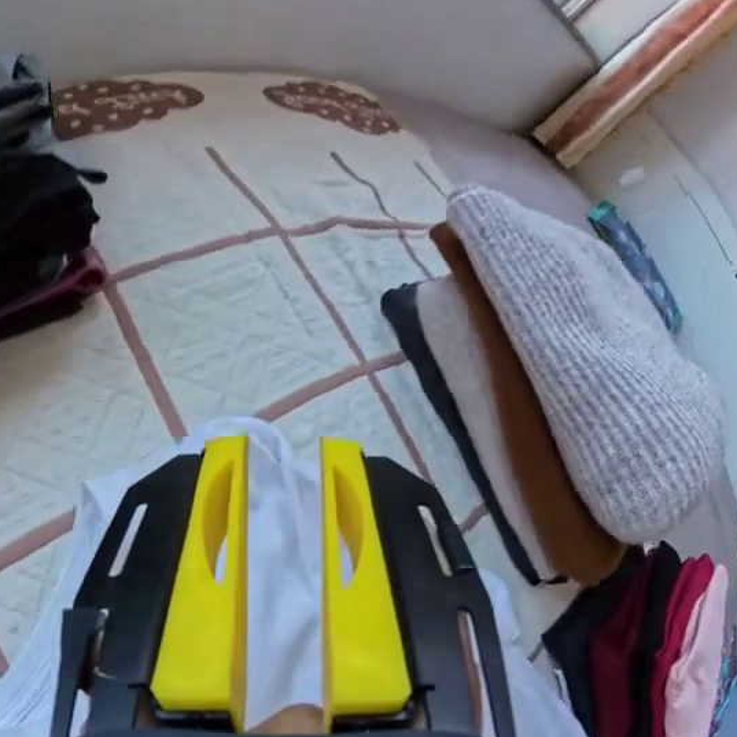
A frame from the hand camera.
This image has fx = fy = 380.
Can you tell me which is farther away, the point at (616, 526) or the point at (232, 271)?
For the point at (616, 526) versus the point at (232, 271), the deeper object is the point at (232, 271).

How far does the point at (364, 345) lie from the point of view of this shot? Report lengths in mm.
Measured from the camera, the point at (364, 345) is 438 mm away.

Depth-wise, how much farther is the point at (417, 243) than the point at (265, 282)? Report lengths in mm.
Subtracting the depth of the point at (265, 282) from that of the point at (417, 243) gives 178 mm.

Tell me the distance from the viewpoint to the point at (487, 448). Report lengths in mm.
From where the picture was taken, the point at (487, 448) is about 401 mm away.

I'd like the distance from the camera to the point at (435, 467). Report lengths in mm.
The point at (435, 467) appears at a camera distance of 407 mm.

